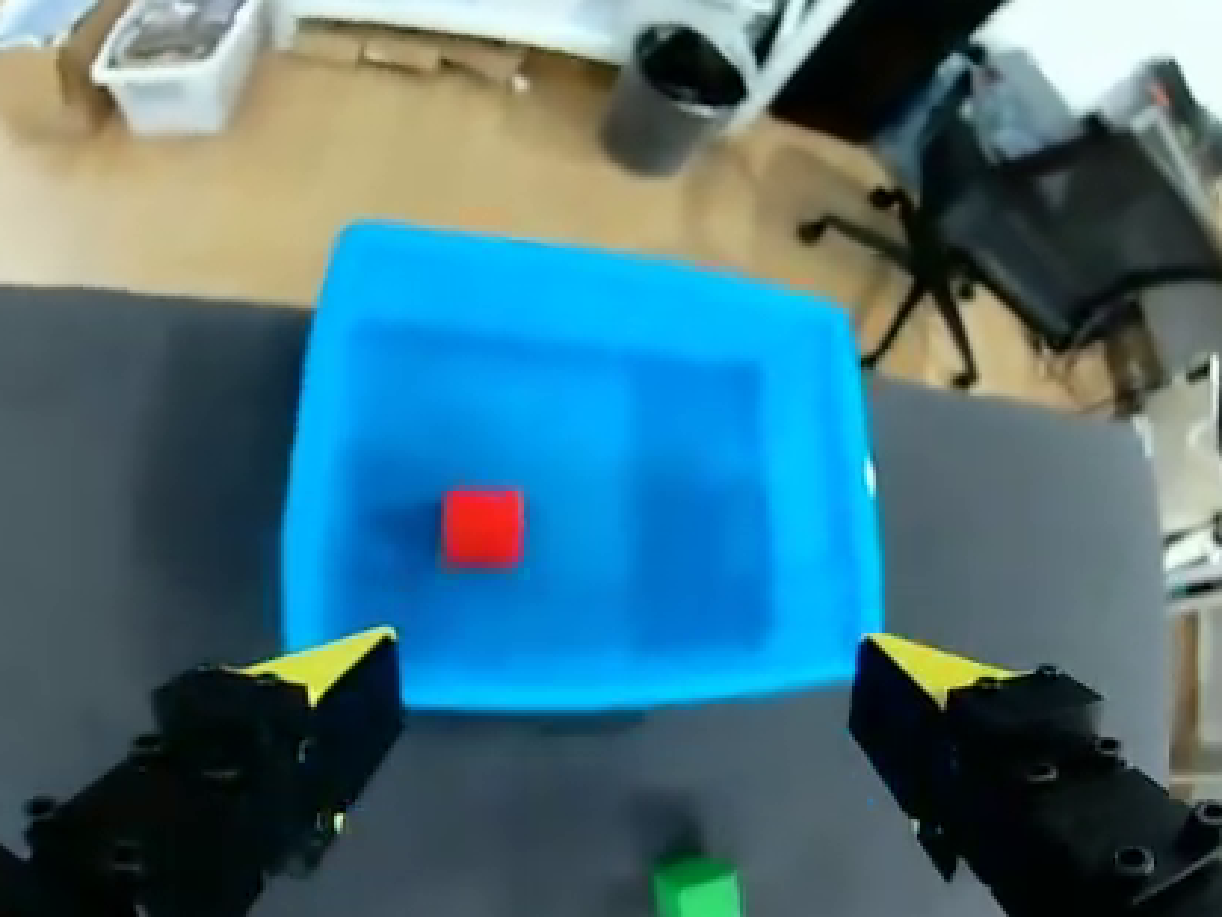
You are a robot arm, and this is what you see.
To grasp the red cube near (480, 528), what opening width is needed?
A. 34 millimeters B. 19 millimeters
A
Give me the depth of the green cube near (693, 897).
A. 58 millimeters B. 30 millimeters C. 111 millimeters D. 215 millimeters
D
